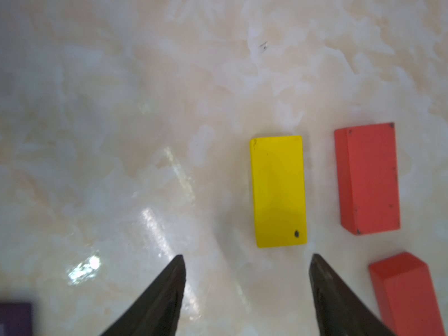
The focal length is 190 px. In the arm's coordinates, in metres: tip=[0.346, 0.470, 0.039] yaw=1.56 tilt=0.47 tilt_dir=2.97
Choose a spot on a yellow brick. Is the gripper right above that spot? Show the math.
Yellow brick: at (278, 191)
Spot straight below the gripper: (245, 246)
Offset right in the image ≈ 0.018 m
Offset up in the image ≈ 0.034 m
Image right, in the arm's axes = (cos(yaw), sin(yaw)) = (cos(1.56), sin(1.56)) = (0.011, 1.000)
Image up, in the arm's axes = (-sin(yaw), cos(yaw)) = (-1.000, 0.011)
Move = offset right × image right + offset up × image up = 0.018 × (0.011, 1.000) + 0.034 × (-1.000, 0.011) = (-0.034, 0.018) m
Target = tip + move = (0.346, 0.470) + (-0.034, 0.018) = (0.312, 0.488) m
Distance to move = √((-0.034)² + 0.018²) = 0.038 m
Lined up (within 0.02 m)? 0.038 ≥ 0.02, so no
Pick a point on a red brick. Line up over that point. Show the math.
Red brick: at (369, 177)
Spot straight below the gripper: (245, 246)
Offset right in the image ≈ 0.071 m
Offset up in the image ≈ 0.042 m
Image right, in the arm's axes = (cos(yaw), sin(yaw)) = (cos(1.56), sin(1.56)) = (0.011, 1.000)
Image up, in the arm's axes = (-sin(yaw), cos(yaw)) = (-1.000, 0.011)
Move = offset right × image right + offset up × image up = 0.071 × (0.011, 1.000) + 0.042 × (-1.000, 0.011) = (-0.041, 0.071) m
Target = tip + move = (0.346, 0.470) + (-0.041, 0.071) = (0.305, 0.541) m
Distance to move = √((-0.041)² + 0.071²) = 0.082 m
Already lined up (within 0.02 m)? 0.082 ≥ 0.02, so no
